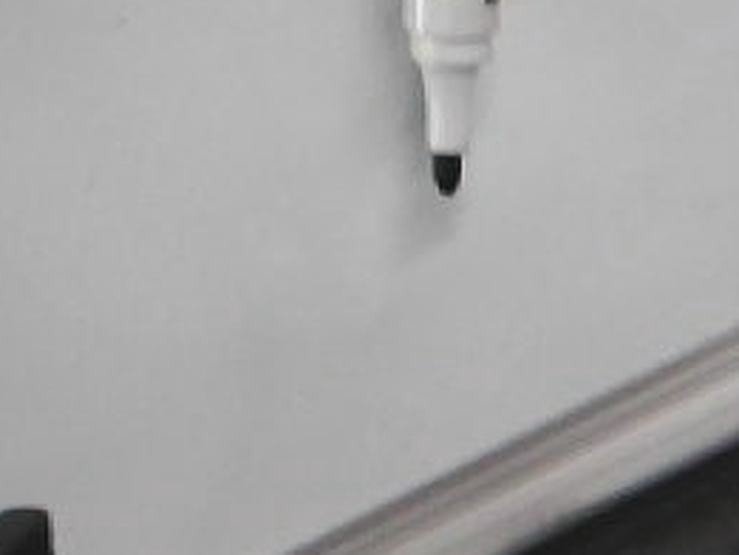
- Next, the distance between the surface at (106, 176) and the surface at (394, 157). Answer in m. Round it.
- approximately 0.05 meters
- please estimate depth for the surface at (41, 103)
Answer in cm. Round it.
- approximately 22 centimeters
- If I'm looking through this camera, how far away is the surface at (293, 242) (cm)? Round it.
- approximately 24 centimeters
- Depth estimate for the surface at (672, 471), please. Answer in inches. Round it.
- approximately 10 inches
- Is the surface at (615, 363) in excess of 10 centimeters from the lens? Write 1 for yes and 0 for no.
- 1
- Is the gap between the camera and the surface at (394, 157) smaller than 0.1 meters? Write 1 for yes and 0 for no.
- 0
